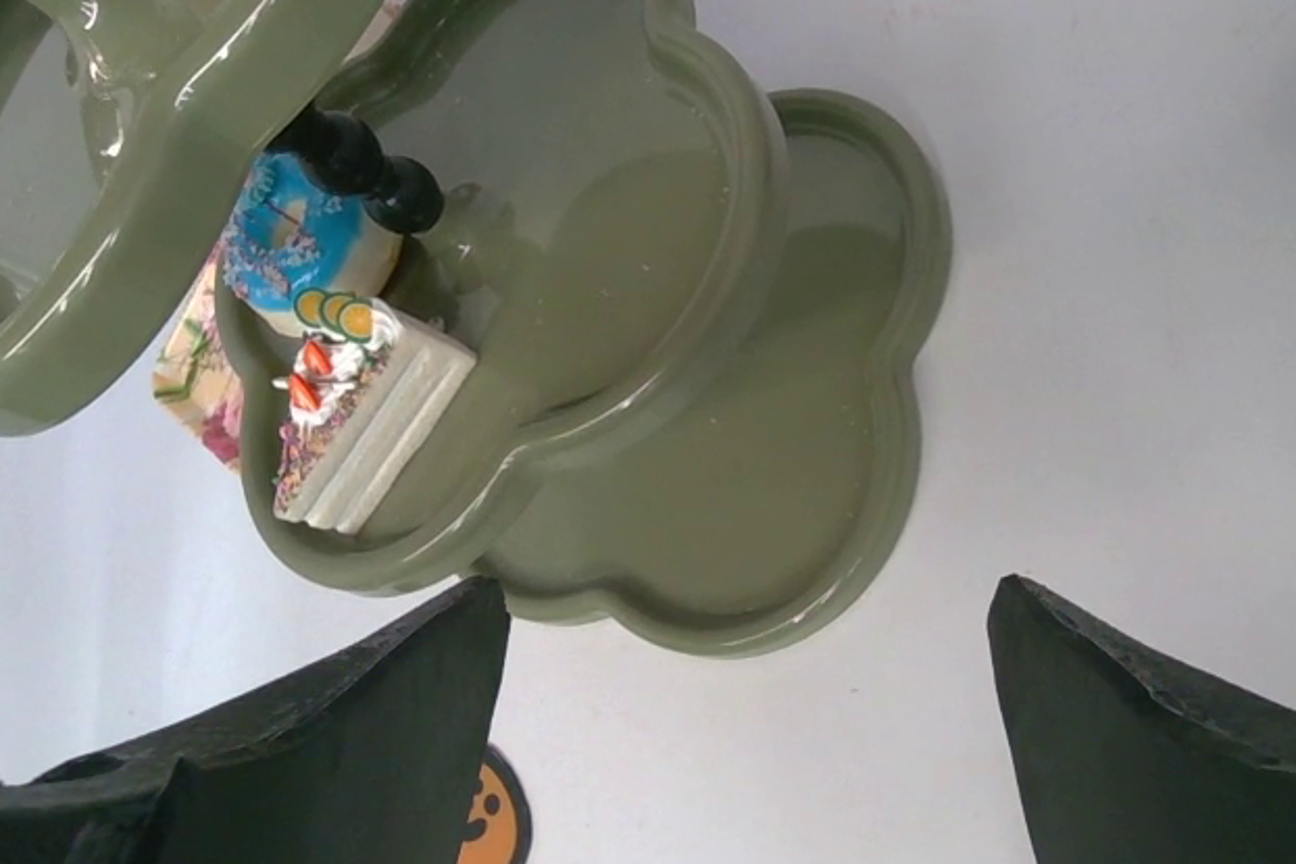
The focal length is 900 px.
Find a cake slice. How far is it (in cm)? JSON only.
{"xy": [371, 386], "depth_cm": 26.4}
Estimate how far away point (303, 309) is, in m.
0.27
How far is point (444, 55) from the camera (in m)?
0.32
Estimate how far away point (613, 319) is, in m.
0.25
